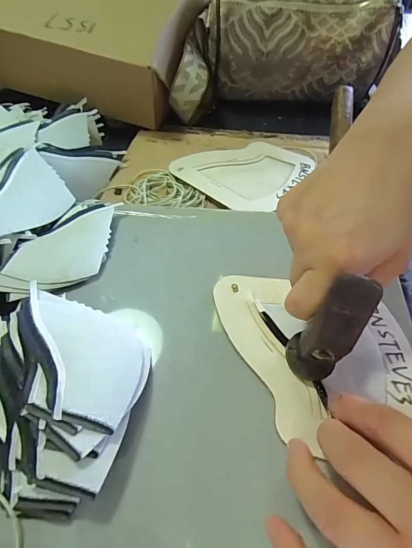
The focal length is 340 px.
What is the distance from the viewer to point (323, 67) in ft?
1.365

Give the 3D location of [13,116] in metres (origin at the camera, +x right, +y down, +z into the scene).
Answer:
(-0.205, -0.169, 0.354)

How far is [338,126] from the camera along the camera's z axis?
0.268 m

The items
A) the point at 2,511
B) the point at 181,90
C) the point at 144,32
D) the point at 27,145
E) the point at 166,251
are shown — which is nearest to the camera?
the point at 2,511

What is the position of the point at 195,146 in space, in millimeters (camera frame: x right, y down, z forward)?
(-12, -157, 408)

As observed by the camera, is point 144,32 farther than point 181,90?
Yes

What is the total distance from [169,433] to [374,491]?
110 millimetres

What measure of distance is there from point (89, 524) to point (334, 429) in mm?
134

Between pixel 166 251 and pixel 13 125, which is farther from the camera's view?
pixel 13 125

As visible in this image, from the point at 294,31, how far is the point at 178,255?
33.0cm

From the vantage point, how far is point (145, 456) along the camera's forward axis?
0.205m

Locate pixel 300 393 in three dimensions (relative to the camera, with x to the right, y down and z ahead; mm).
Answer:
(58, 73, 218)

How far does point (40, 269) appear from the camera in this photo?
0.872ft

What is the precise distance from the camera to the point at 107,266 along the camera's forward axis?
277 mm

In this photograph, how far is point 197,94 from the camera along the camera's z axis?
38.9 cm

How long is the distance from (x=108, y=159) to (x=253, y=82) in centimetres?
23.2

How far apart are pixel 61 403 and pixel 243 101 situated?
1.494 ft

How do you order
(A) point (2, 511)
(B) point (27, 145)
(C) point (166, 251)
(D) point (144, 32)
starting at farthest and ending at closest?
(D) point (144, 32), (B) point (27, 145), (C) point (166, 251), (A) point (2, 511)

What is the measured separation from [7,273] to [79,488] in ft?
0.548

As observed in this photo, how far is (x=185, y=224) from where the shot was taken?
30.2 cm

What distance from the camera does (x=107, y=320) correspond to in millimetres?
239

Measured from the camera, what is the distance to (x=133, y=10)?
2.361ft
